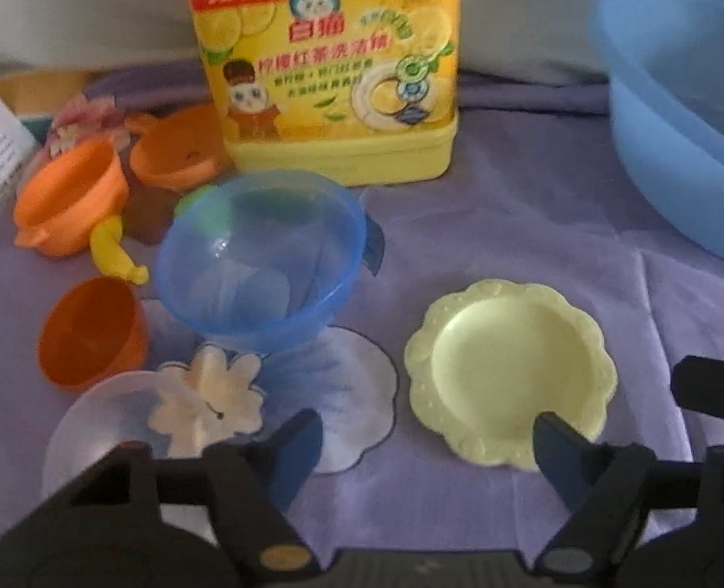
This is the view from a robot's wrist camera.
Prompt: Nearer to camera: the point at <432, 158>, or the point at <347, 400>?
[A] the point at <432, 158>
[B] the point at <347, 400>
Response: B

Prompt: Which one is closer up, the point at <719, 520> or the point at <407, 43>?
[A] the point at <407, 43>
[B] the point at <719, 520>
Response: B

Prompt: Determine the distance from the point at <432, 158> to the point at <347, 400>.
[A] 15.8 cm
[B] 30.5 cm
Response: A

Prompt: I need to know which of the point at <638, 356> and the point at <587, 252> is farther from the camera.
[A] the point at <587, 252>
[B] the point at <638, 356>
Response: A

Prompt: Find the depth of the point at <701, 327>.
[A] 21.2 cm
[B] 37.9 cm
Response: A

